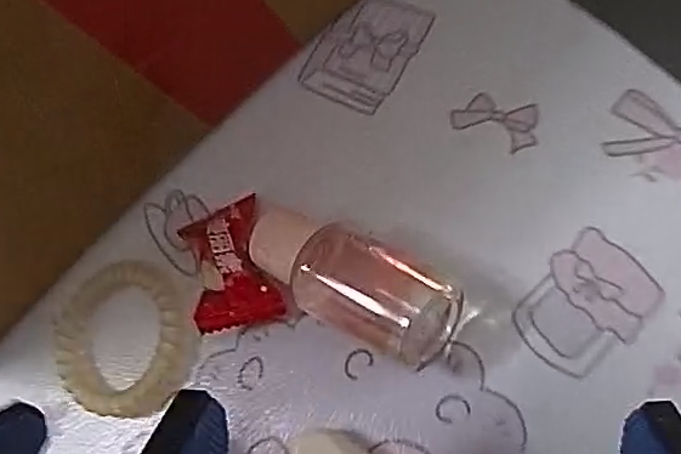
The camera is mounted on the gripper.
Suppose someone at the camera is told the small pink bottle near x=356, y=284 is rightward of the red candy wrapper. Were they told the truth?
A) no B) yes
B)
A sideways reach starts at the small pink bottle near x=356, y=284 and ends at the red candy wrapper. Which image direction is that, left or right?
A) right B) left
B)
